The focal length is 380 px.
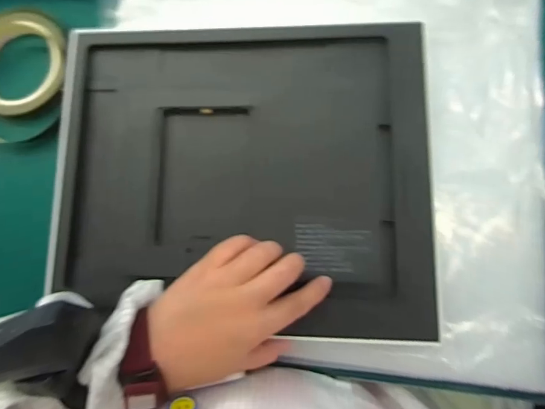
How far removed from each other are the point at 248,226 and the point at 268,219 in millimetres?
17

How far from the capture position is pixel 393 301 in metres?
0.287

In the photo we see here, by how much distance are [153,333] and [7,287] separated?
295mm

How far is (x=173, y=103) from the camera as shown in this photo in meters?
0.309

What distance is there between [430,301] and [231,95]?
0.721 feet

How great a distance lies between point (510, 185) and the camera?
30.2 cm

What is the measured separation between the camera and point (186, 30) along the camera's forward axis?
326 millimetres

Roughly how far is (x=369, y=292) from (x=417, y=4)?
0.231 meters

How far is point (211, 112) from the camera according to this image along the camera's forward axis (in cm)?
30.9

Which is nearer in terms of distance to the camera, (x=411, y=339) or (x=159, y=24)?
(x=411, y=339)

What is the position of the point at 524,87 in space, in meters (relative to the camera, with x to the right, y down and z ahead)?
(0.200, -0.094, 0.303)

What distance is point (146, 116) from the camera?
0.308m

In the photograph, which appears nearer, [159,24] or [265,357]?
[265,357]

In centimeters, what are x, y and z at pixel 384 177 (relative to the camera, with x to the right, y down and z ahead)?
(8.5, -2.2, 29.5)

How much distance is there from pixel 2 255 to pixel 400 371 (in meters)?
0.425

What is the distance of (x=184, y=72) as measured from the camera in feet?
1.034

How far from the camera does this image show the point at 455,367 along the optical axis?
292 millimetres

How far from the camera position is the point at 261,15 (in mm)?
323

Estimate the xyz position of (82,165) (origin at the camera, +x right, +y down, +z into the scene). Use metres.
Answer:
(-0.159, -0.033, 0.310)

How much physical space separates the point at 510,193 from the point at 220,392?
26.2cm
